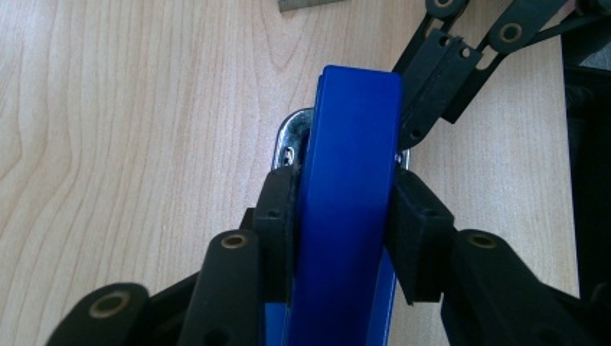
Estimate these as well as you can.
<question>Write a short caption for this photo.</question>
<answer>A black robotic gripper closes around a blue stapler on a wood-grain tabletop.</answer>
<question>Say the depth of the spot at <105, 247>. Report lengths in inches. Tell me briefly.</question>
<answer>5.3 in, roughly.</answer>
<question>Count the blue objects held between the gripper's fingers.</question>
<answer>One</answer>
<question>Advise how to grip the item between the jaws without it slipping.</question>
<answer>Squeeze its long sides evenly and firmly.</answer>
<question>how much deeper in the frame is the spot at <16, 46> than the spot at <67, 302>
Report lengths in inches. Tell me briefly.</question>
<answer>Around 1.0 in deeper.</answer>
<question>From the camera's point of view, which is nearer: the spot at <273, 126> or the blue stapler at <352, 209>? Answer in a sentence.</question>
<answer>The blue stapler at <352, 209> is in front.</answer>
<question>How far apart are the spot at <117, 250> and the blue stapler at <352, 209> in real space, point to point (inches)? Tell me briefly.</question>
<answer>approx 4.5 in</answer>
